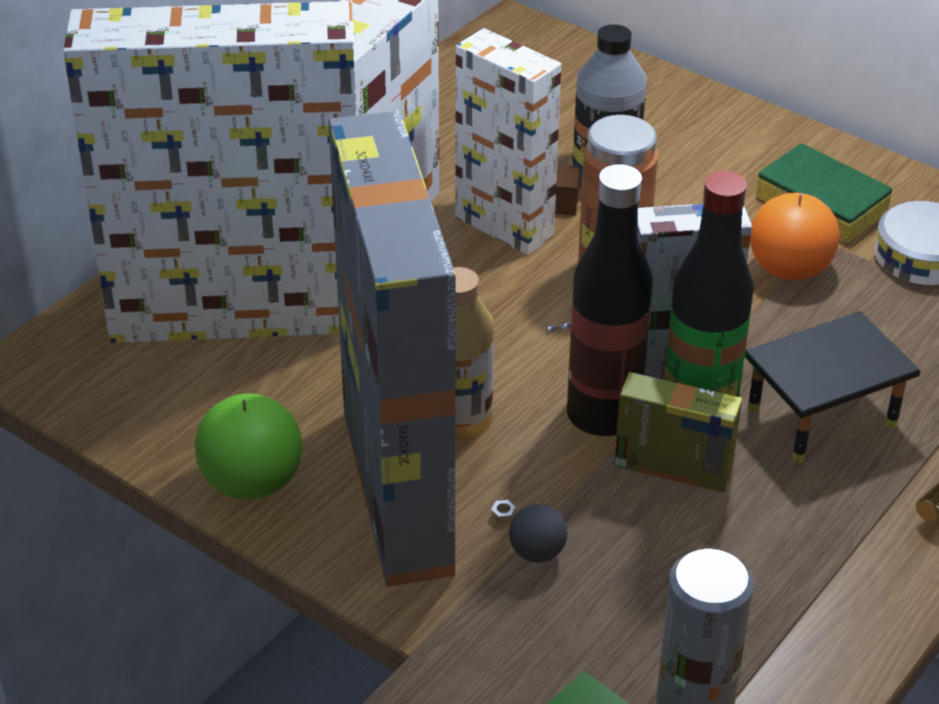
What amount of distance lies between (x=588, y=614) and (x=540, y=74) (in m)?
0.465

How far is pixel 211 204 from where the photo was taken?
147.7cm

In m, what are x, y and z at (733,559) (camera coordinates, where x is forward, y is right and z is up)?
(1.200, 0.169, -0.133)

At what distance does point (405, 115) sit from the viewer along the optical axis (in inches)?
63.36

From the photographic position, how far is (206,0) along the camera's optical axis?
63.00 inches

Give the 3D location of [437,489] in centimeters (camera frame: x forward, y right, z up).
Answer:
(130.6, -2.2, -9.6)

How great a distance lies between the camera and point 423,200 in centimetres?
124.1

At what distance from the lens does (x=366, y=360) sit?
1287 mm

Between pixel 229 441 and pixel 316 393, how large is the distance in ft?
0.498

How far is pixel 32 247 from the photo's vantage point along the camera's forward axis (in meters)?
1.551

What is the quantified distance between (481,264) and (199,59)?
1.187 feet

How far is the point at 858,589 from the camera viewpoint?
1.362 m

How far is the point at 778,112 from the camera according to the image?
6.001 ft

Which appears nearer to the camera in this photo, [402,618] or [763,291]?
[402,618]

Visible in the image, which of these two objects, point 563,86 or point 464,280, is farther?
point 563,86

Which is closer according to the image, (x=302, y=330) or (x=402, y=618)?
(x=402, y=618)

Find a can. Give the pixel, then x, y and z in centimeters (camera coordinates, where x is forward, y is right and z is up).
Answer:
(704, 629), at (118.4, 14.9, -17.6)

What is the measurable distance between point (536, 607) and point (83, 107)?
0.505 meters
